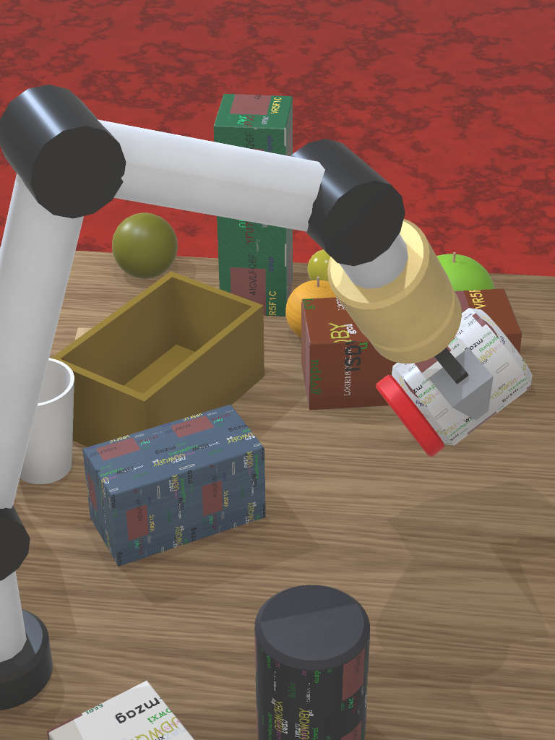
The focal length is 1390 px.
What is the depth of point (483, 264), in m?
3.08
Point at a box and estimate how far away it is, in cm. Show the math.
Location: (175, 483)
Edge pixels: (90, 510), (264, 458)
Apparent size = √((264 − 90)² + (510 − 458)²) = 182 px
Actual size ≈ 14.7 cm
Depth = focal length × actual size / apparent size = 1390 × 14.7 / 182 = 112.3 cm
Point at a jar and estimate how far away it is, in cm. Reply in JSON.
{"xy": [429, 403], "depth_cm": 101.5}
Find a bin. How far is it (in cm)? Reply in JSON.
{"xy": [158, 349], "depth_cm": 130.3}
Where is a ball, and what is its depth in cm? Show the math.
Location: (144, 246)
Edge pixels: (144, 212), (144, 278)
Apparent size = 278 − 212 = 66 px
Actual size ≈ 6.6 cm
Depth = focal length × actual size / apparent size = 1390 × 6.6 / 66 = 139.0 cm
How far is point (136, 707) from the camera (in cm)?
93.9
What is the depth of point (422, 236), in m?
0.90
